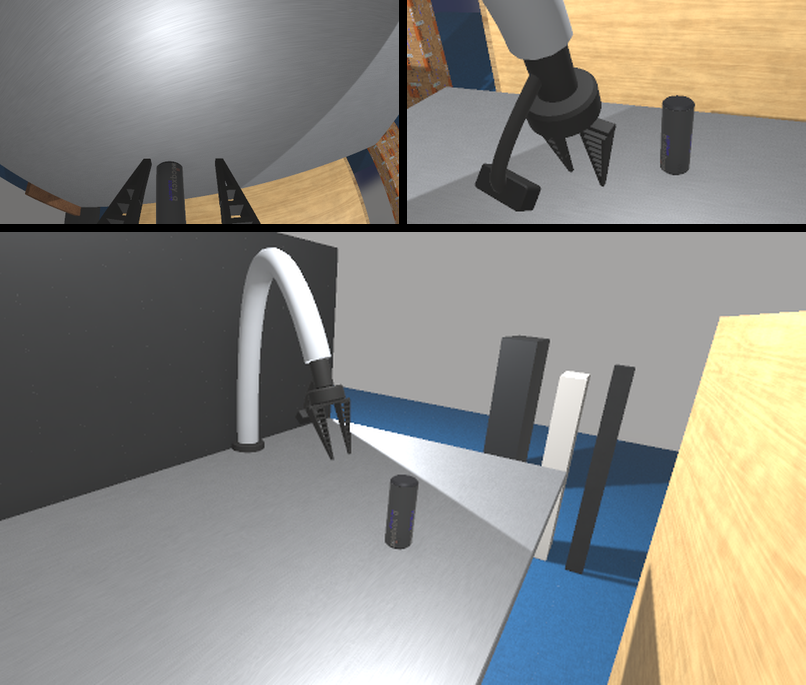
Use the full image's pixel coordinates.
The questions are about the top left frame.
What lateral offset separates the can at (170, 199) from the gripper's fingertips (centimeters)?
About 3.4 centimeters left.

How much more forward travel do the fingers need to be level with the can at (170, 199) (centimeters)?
It's 8.7 centimeters.

